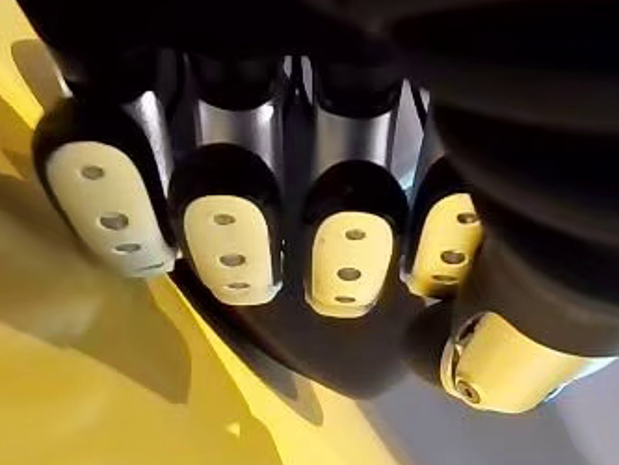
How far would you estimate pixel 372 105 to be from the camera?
0.101 metres

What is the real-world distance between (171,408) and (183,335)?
1.24 inches

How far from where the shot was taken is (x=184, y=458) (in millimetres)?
103

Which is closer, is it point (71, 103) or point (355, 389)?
point (71, 103)

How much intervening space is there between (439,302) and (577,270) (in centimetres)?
4.4

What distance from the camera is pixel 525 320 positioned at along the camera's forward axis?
0.289 feet

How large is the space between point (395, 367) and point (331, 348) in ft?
0.080

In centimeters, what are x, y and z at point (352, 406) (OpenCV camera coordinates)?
(1.8, 7.5, 23.4)

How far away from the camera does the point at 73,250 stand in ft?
0.367

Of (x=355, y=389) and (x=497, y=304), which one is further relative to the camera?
(x=355, y=389)

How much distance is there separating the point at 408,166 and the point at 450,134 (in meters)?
0.038

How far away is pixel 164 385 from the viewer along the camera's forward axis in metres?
0.114

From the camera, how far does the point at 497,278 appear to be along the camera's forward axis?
3.59 inches

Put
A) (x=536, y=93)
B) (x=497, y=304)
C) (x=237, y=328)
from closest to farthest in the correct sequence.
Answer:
(x=536, y=93)
(x=497, y=304)
(x=237, y=328)

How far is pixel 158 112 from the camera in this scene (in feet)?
0.347

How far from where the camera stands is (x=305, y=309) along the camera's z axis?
6.71 inches

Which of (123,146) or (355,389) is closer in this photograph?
(123,146)

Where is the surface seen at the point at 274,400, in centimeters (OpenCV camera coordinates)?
(-1.1, 5.0, 16.3)

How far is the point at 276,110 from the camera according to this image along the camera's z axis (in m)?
0.109

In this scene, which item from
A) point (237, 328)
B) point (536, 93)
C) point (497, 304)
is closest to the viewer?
point (536, 93)

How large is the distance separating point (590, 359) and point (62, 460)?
0.086 m

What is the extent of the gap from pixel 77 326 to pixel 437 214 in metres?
0.064

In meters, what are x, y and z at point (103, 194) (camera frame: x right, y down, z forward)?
(-0.036, -0.006, 0.105)
